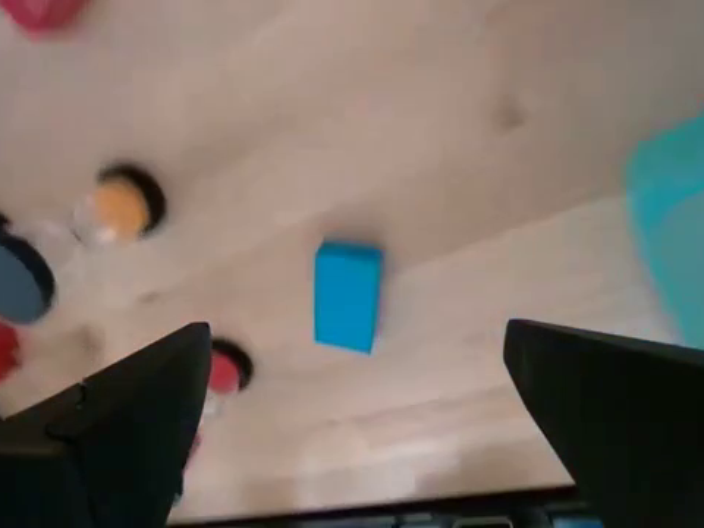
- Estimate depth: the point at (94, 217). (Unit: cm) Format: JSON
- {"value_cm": 26.4}
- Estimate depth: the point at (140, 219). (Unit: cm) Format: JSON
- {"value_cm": 26.6}
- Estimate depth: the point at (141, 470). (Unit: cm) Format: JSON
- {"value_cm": 7.1}
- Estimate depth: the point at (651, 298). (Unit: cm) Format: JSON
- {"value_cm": 23.8}
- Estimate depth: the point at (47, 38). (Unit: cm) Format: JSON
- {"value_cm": 24.0}
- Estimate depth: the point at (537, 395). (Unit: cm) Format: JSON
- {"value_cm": 9.9}
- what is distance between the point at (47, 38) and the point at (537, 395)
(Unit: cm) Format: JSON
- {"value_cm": 28.5}
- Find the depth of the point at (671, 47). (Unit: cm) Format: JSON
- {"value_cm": 18.6}
